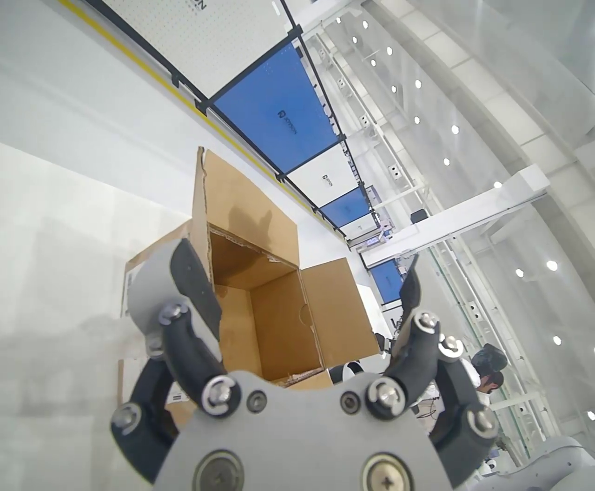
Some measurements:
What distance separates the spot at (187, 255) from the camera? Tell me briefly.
Approximately 0.10 m.
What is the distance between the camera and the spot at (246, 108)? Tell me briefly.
It's roughly 2.24 m from the lens.
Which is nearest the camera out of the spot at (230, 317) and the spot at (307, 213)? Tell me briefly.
The spot at (230, 317) is in front.
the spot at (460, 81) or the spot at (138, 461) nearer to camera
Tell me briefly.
That's the spot at (138, 461).
